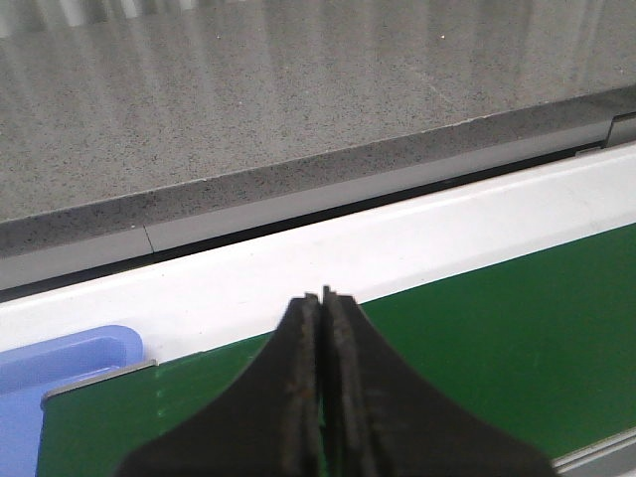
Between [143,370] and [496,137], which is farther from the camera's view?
[496,137]

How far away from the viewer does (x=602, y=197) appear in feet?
1.84

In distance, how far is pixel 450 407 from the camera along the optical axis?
7.1 cm

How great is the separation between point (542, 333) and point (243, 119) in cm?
39.9

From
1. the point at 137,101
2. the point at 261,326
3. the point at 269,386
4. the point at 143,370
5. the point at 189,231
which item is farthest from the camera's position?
the point at 137,101

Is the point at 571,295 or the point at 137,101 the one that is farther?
the point at 137,101

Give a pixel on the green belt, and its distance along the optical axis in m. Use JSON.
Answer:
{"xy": [496, 337], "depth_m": 0.353}

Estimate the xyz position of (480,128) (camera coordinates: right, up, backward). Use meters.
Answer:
(0.185, 0.100, -0.560)

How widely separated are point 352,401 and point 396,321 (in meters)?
0.30

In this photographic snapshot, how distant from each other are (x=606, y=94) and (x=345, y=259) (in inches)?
14.79

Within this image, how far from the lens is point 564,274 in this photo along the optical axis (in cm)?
39.3

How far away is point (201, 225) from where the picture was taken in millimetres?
540

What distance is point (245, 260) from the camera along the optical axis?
0.54m

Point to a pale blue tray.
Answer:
(59,378)

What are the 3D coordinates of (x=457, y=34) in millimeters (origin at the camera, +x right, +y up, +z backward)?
(215, 281, -758)

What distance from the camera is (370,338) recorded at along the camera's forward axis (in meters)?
0.10

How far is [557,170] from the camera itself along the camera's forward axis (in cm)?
61.0

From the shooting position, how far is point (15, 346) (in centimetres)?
46.7

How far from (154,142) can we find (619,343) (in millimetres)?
487
